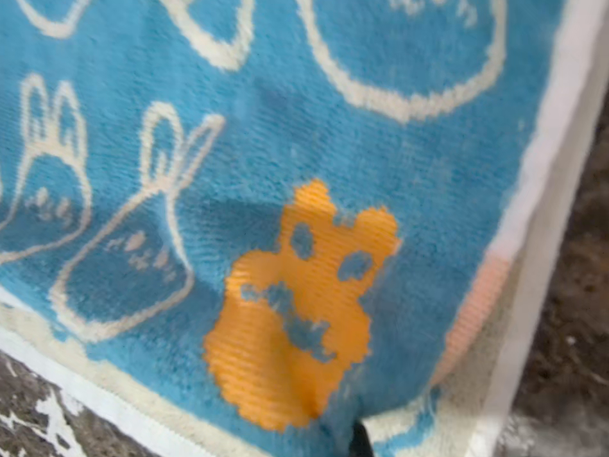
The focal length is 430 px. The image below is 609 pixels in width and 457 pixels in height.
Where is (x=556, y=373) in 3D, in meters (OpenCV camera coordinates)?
(0.058, 0.031, 0.097)

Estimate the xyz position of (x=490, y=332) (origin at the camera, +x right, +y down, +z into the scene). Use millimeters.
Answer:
(43, 22, 97)

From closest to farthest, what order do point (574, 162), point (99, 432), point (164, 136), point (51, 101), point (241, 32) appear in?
point (574, 162) < point (241, 32) < point (164, 136) < point (51, 101) < point (99, 432)

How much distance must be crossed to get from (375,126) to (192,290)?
0.065 m

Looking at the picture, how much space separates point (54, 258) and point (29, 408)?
11.5 centimetres

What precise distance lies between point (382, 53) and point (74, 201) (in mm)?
119

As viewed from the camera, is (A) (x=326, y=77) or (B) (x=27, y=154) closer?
(A) (x=326, y=77)

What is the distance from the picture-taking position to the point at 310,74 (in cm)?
10.0

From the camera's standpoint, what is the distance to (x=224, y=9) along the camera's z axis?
4.27 inches

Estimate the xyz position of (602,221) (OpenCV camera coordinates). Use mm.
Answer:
(62, -1, 86)

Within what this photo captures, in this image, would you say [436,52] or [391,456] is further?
[391,456]

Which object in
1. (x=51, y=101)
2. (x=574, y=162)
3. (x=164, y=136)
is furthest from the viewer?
(x=51, y=101)

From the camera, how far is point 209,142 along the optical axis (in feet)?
0.390

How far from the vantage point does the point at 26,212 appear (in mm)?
170

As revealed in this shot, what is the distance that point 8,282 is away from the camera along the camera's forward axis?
158 millimetres

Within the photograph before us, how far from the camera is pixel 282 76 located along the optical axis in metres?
0.104

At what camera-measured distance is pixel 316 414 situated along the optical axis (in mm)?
93

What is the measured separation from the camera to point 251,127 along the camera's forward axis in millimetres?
111

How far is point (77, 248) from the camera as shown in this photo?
14.8cm

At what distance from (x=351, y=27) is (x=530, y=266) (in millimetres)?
62

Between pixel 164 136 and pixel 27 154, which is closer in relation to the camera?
pixel 164 136

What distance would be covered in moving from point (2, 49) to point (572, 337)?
200mm

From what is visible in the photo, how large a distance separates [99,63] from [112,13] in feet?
0.049
